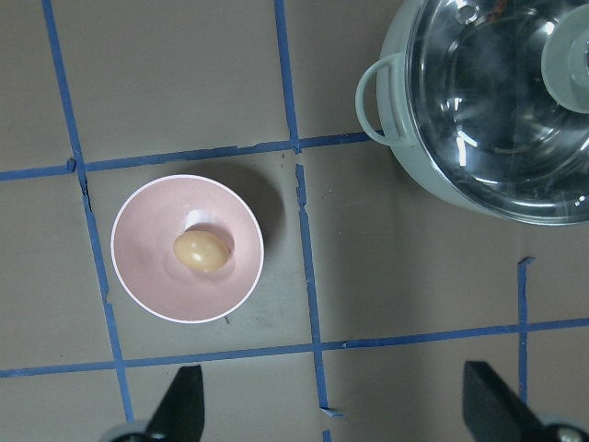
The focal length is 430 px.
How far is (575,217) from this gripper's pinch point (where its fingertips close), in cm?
27.0

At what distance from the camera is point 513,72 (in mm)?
320

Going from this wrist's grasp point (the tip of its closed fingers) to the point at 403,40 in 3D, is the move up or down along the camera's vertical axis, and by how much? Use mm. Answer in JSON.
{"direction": "up", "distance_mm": 190}

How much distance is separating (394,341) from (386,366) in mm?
33

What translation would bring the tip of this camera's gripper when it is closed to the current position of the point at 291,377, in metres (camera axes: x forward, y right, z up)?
(0.352, -0.021, -0.130)

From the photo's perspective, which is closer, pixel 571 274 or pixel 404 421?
pixel 571 274

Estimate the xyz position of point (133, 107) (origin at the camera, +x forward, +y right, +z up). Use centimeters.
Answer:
(45.8, -17.7, 12.2)

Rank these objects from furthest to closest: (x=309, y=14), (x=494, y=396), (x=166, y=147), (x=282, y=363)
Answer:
(x=282, y=363), (x=166, y=147), (x=309, y=14), (x=494, y=396)

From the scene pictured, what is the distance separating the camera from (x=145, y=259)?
0.46 metres

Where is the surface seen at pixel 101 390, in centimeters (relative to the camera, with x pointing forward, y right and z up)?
(52.3, -24.2, -21.0)

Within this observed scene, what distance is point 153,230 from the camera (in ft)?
1.53

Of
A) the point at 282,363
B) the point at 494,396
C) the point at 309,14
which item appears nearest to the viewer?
the point at 494,396

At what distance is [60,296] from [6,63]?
26.4 centimetres

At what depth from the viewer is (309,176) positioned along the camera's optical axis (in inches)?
18.38

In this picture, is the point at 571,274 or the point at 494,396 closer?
the point at 494,396

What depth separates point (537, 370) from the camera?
50.3 cm

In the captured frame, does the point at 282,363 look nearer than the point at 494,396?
No

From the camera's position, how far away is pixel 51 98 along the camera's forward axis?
0.46 meters

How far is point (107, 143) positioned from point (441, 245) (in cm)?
38.6

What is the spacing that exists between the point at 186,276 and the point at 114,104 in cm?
20.3

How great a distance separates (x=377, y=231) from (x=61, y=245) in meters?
0.36

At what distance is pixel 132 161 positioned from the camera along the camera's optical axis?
1.540ft

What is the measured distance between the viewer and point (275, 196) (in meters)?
0.47

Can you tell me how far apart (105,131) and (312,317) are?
12.25 inches

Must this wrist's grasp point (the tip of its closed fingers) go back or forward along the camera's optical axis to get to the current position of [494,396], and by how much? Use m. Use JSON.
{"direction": "back", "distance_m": 0.038}

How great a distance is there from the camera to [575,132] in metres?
0.32

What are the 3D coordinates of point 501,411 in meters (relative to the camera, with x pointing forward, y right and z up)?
(0.118, 0.056, -0.053)
